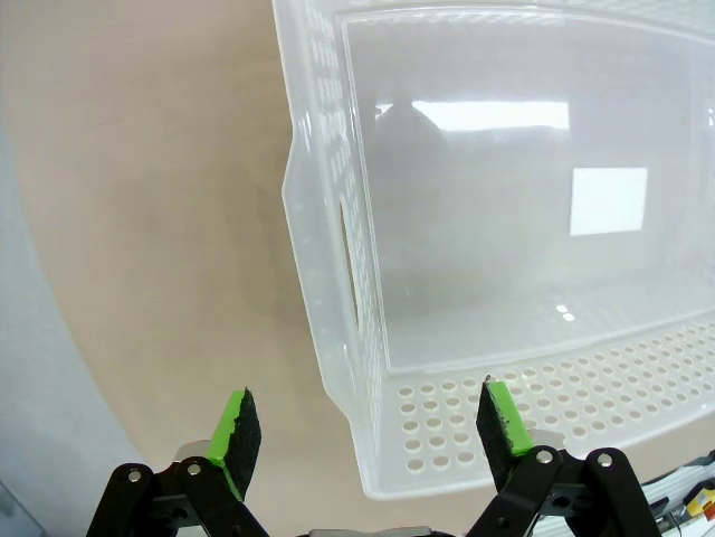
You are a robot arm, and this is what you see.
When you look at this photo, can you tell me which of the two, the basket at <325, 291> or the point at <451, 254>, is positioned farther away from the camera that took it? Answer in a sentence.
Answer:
When the basket at <325, 291> and the point at <451, 254> are compared by camera distance, the farther is the point at <451, 254>.
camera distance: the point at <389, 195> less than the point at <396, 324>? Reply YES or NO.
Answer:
YES.
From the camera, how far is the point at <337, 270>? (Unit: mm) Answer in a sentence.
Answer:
From where the picture was taken, the point at <337, 270> is about 122 mm away.
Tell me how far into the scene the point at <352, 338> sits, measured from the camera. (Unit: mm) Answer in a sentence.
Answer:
Looking through the camera, the point at <352, 338> is about 133 mm away.
